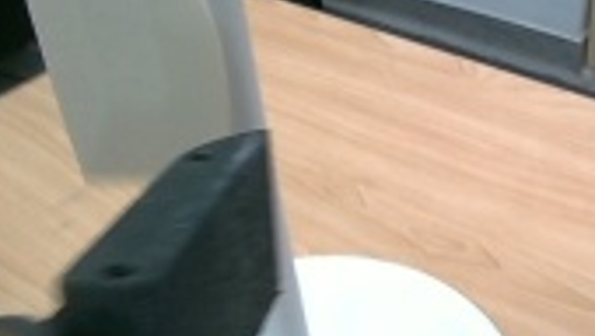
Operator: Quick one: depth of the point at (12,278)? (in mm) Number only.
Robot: 489
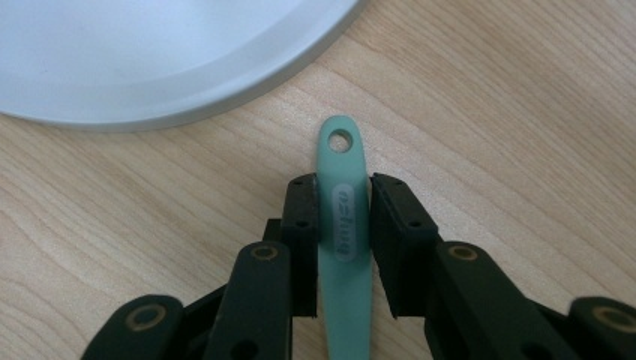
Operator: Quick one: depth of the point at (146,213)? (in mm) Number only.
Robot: 111
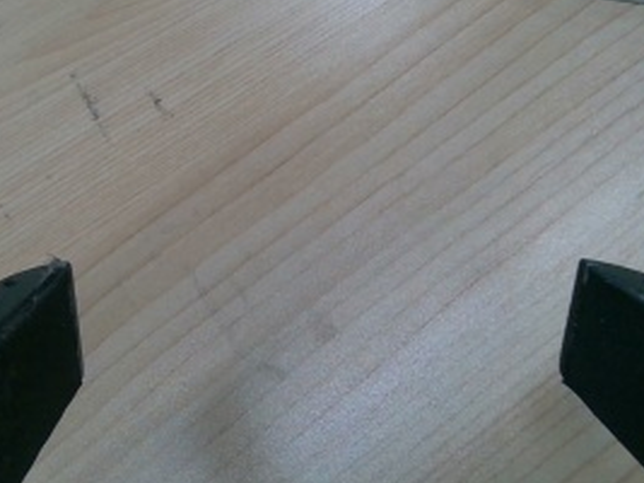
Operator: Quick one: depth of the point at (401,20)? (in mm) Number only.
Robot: 181
